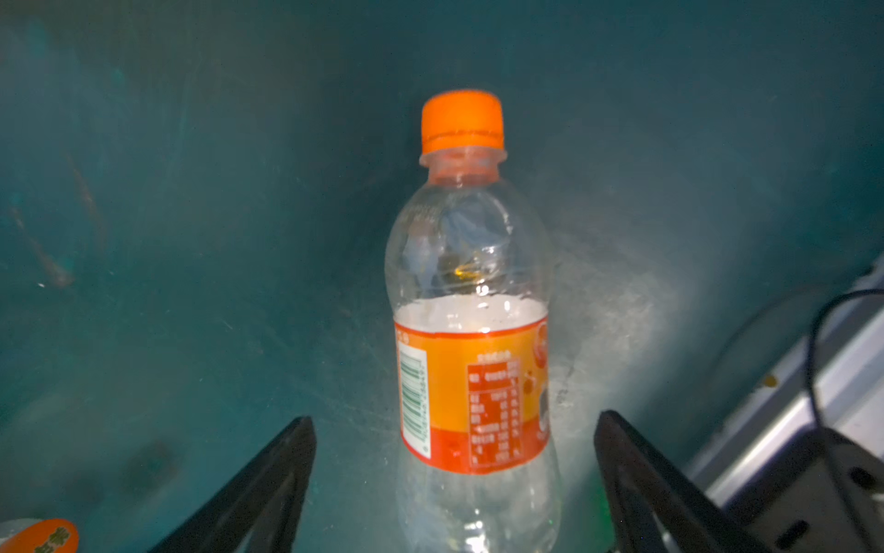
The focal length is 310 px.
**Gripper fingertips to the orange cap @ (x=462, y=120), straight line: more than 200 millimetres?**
nope

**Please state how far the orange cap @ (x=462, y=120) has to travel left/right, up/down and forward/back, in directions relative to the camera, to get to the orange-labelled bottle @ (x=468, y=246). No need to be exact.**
right by 2 millimetres, down by 39 millimetres, back by 2 millimetres

